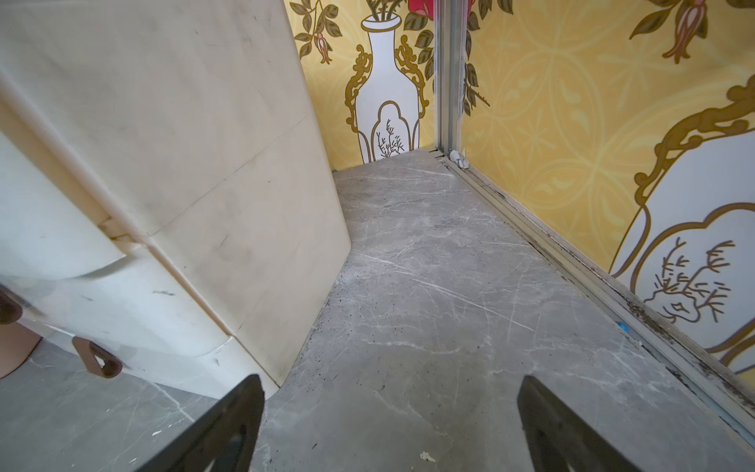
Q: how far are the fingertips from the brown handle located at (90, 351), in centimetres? roughly 24.0 cm
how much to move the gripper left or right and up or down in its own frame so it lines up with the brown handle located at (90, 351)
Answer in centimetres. left by 21.7 cm / down by 6.9 cm
